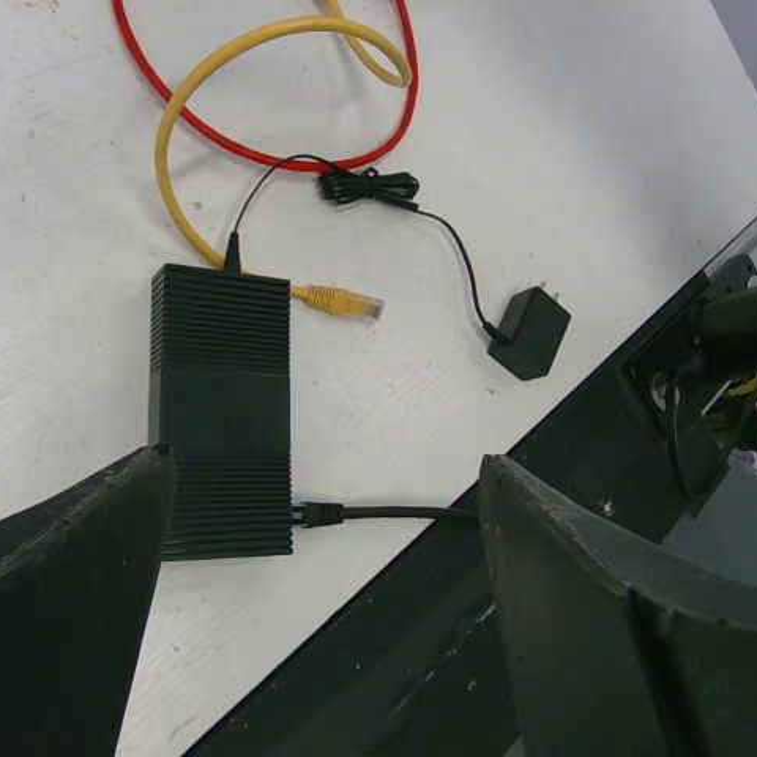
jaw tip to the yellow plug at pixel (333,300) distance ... 24 centimeters
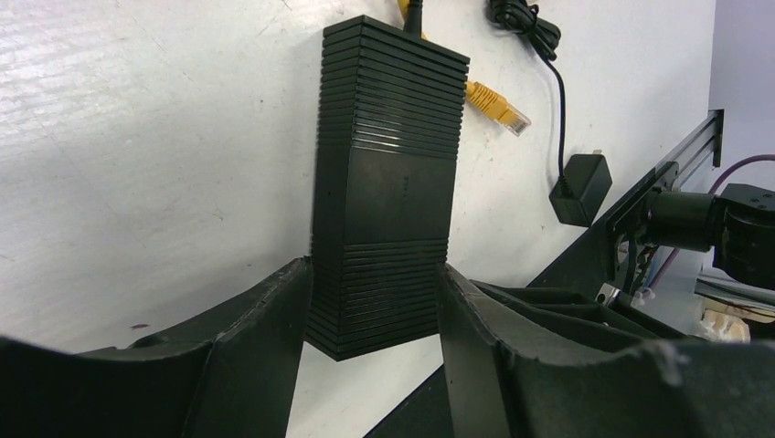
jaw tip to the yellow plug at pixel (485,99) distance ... 13 centimeters
